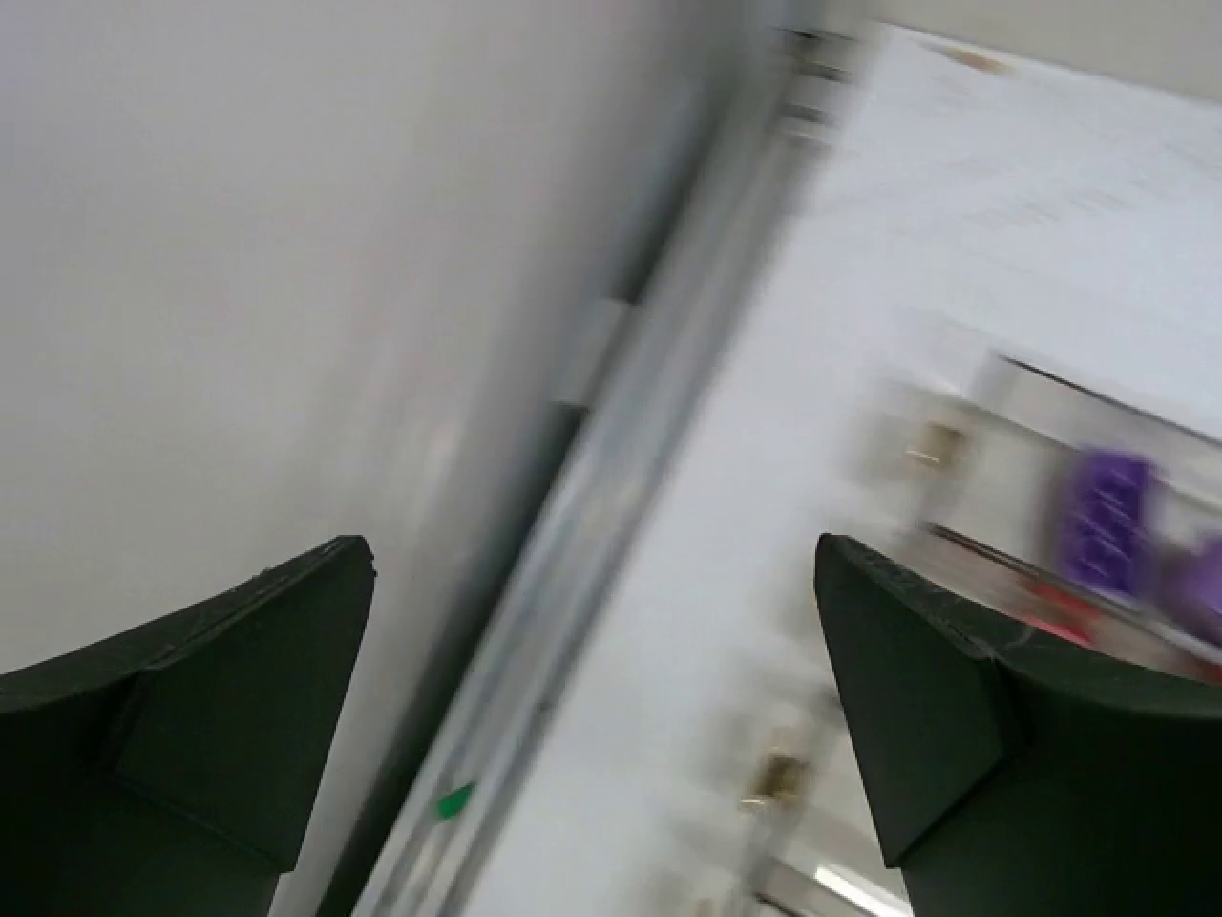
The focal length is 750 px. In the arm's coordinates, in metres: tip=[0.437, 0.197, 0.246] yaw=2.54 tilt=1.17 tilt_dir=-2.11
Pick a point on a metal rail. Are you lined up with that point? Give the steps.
Metal rail: at (631, 440)
Going straight down, the gripper lands at: (682, 627)
Error right in the image ≈ -0.026 m
Error up in the image ≈ 0.101 m
Image right, in the arm's axes = (cos(yaw), sin(yaw)) = (cos(2.54), sin(2.54)) = (-0.824, 0.566)
Image up, in the arm's axes = (-sin(yaw), cos(yaw)) = (-0.566, -0.824)
Move = error right × image right + error up × image up = -0.026 × (-0.824, 0.566) + 0.101 × (-0.566, -0.824) = (-0.036, -0.098) m
Goal = tip + move = (0.437, 0.197) + (-0.036, -0.098) = (0.401, 0.099) m
Distance to move = √((-0.036)² + (-0.098)²) = 0.104 m
Lined up (within 0.02 m)? 0.104 ≥ 0.02, so no
